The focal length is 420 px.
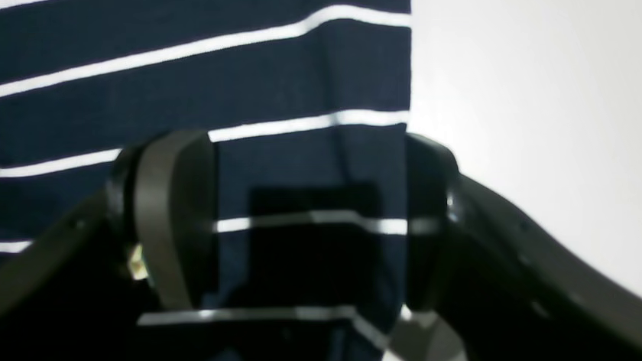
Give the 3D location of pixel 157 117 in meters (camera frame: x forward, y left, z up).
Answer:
(0.111, 0.043, 0.017)

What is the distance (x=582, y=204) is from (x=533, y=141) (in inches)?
0.91

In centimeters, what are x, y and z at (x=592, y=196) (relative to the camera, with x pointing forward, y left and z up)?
(12.1, -7.9, -0.5)

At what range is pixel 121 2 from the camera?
0.372ft

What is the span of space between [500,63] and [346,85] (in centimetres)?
5.1

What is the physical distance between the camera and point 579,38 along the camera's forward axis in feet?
0.402

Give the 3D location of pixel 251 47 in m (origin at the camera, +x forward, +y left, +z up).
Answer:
(0.109, 0.018, 0.034)

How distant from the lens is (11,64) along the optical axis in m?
0.114

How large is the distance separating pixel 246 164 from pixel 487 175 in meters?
0.069

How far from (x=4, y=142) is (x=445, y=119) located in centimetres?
12.2

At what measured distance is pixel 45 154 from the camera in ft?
0.367

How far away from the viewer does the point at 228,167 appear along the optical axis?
10.6 centimetres

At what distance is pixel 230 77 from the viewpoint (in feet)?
0.359

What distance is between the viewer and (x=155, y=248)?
0.081 metres

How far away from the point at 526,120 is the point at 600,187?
29 mm

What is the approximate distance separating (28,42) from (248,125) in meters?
0.066

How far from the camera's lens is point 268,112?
107 mm

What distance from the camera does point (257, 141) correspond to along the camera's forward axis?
0.106m
